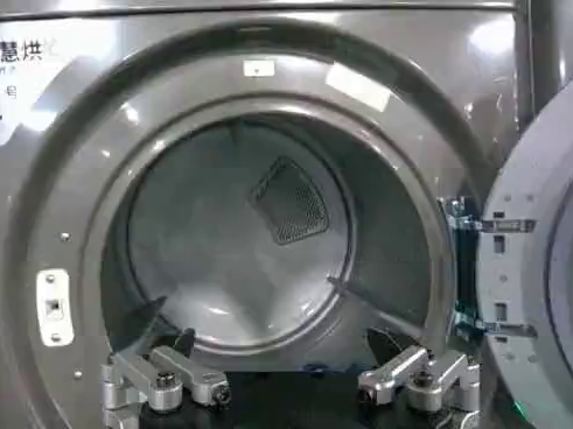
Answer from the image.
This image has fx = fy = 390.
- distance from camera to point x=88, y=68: 18cm
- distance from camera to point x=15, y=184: 18cm
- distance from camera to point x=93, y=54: 18cm
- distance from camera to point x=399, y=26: 20cm
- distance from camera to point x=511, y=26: 21cm
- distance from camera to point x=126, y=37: 19cm
